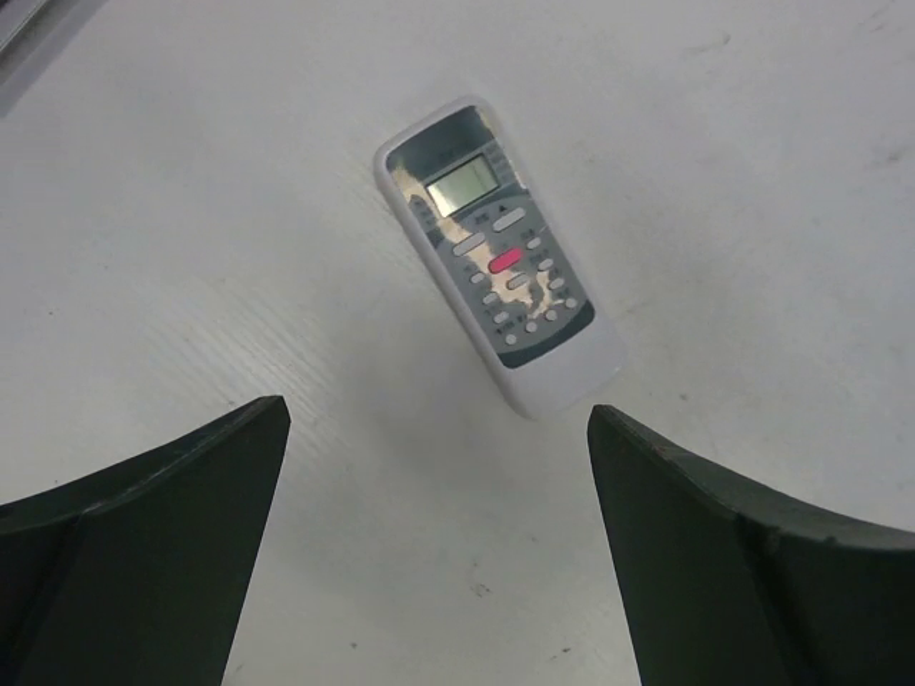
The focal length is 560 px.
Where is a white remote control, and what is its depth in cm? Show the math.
Location: (452, 179)
Opposite edges: (420, 122), (578, 400)
Apparent size = sqrt((578 - 420)**2 + (400 - 122)**2) = 320 px
Actual size ~ 13.6 cm
Distance = focal length * actual size / apparent size = 560 * 13.6 / 320 = 23.8 cm
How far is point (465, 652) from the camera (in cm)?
26.5
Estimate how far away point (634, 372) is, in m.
0.256
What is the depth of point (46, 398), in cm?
23.8
